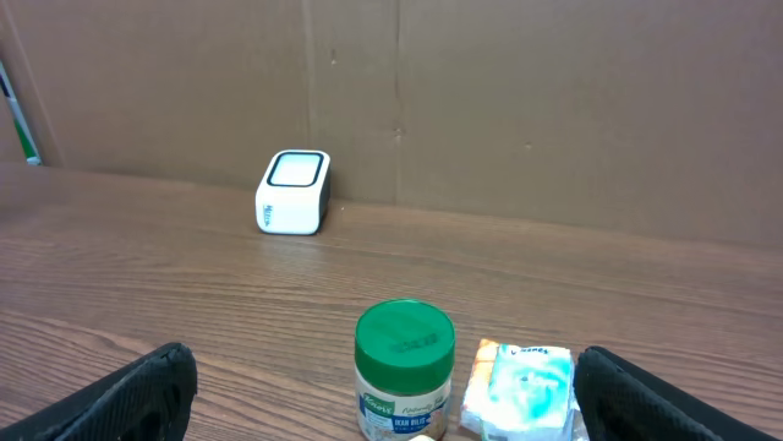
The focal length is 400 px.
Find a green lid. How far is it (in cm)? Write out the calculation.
Pixel: (406, 337)
Edges: (355, 347), (454, 347)
Span in pixels = 454 − 355 = 99 px
True span ≈ 6.2 cm
Distance from the camera = focal length × true span / span in pixels = 400 × 6.2 / 99 = 25.1 cm
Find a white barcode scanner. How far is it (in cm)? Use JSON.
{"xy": [291, 194], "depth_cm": 53.8}
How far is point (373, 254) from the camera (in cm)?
51.1
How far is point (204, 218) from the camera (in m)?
0.608
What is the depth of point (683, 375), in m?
0.329
